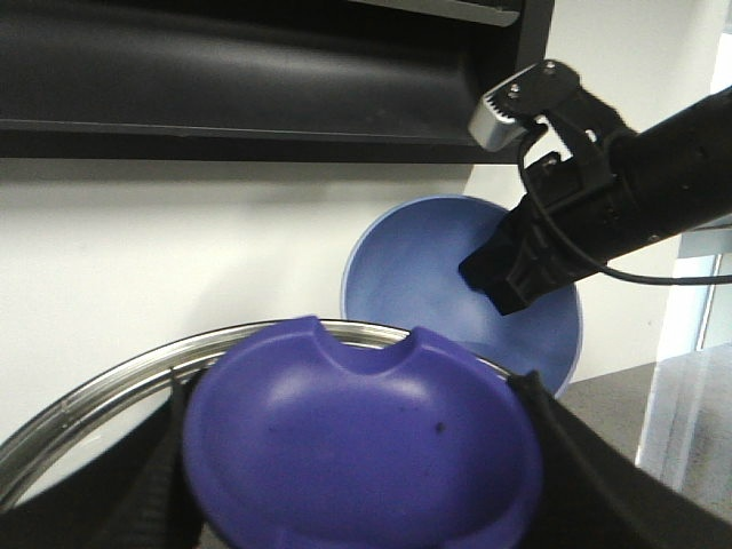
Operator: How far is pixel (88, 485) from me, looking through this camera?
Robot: About 70 mm.
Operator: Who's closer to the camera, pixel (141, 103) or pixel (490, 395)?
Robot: Pixel (490, 395), I think.
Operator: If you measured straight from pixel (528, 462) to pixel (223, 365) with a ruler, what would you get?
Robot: Just about 52 mm.
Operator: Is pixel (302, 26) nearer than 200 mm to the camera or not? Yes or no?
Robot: no
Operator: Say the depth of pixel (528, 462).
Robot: Depth: 89 mm.
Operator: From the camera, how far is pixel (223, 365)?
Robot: Looks like 96 mm.
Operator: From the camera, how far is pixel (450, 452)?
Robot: Estimated at 94 mm.
